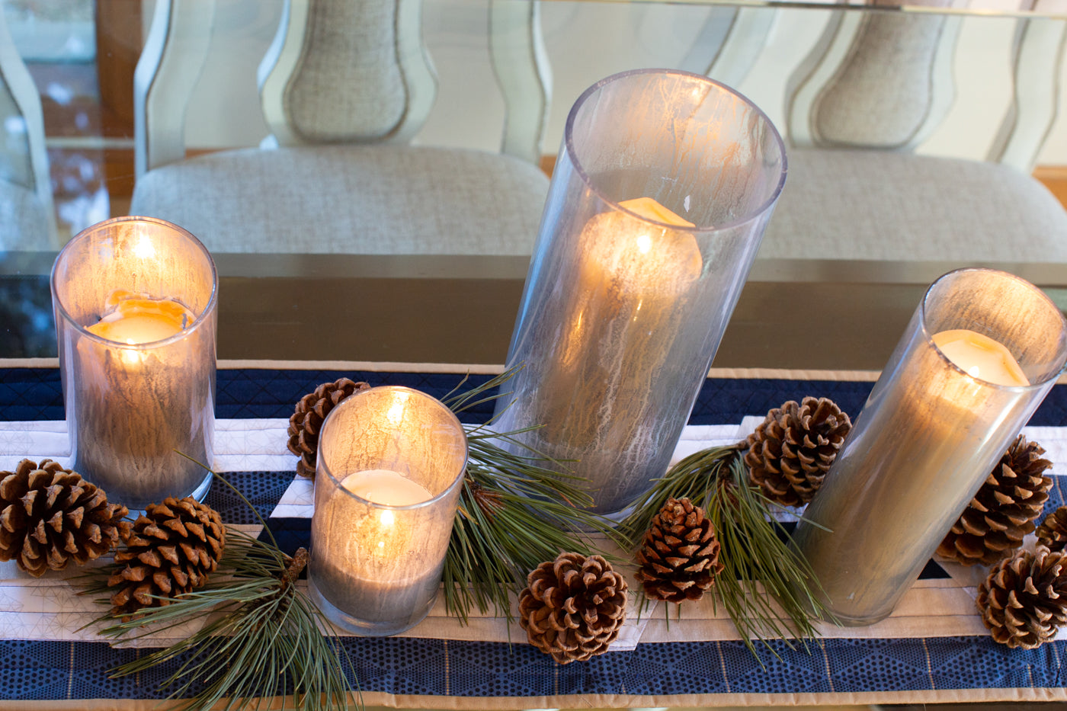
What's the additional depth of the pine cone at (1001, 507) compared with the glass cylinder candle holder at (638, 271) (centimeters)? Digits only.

11.0

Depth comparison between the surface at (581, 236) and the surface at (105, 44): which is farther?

surface at (105, 44)

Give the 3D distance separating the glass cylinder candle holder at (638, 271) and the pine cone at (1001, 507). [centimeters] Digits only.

26.1

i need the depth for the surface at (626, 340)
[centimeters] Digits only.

71.1

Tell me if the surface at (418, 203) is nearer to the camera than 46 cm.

No.

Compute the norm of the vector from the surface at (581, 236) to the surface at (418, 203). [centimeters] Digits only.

44.3

